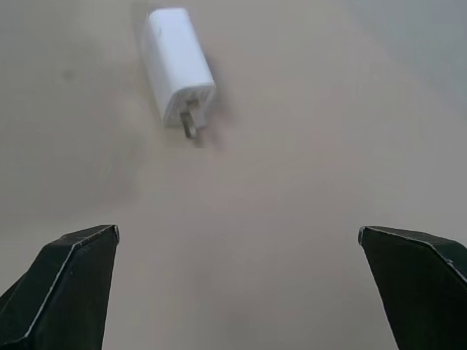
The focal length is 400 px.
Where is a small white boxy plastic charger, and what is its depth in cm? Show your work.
Location: (183, 83)
Edges: (157, 10), (197, 129)
Span in pixels = sqrt((197 - 157)^2 + (129 - 10)^2) = 126 px
Physical span ≈ 6.7 cm
Depth = focal length * physical span / span in pixels = 400 * 6.7 / 126 = 21.3 cm
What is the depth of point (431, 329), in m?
0.07
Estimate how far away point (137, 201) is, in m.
0.21
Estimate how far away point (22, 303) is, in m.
0.06
